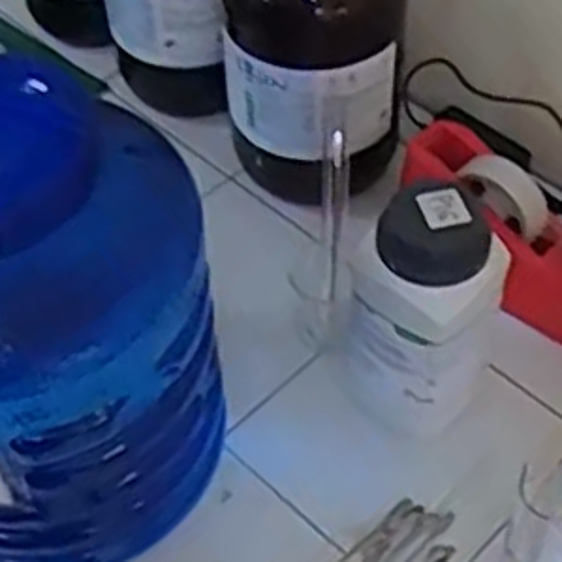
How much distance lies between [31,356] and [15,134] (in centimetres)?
12.2

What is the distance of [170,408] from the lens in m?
0.701

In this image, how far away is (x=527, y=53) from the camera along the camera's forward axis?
0.959 m

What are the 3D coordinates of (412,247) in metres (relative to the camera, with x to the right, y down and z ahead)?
(0.086, -0.023, 0.703)

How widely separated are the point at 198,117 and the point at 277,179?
0.442ft

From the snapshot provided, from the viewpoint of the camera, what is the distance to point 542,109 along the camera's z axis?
95.1cm

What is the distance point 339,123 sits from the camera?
34.06 inches

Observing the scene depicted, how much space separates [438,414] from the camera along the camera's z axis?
2.708 ft

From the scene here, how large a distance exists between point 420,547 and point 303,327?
200 millimetres

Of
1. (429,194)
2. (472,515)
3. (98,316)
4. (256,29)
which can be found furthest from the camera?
(256,29)

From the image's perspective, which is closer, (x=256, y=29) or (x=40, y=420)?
(x=40, y=420)

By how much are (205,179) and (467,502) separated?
409mm

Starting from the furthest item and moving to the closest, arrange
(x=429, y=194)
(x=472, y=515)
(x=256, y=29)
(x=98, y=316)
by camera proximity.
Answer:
(x=256, y=29), (x=472, y=515), (x=429, y=194), (x=98, y=316)

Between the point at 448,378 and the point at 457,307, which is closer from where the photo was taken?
the point at 457,307

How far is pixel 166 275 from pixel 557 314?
36.7 cm

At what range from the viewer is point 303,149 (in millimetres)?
907

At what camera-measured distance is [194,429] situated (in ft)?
2.454

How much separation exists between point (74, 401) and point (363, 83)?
38.8 cm

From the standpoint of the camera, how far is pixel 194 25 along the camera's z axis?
96.9cm

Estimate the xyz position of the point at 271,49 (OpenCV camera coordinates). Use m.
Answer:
(-0.008, -0.189, 0.869)

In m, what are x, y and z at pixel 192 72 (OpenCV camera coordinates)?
(-0.085, -0.202, 1.029)

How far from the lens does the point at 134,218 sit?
627 millimetres

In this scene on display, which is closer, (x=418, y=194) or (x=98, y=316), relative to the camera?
(x=98, y=316)
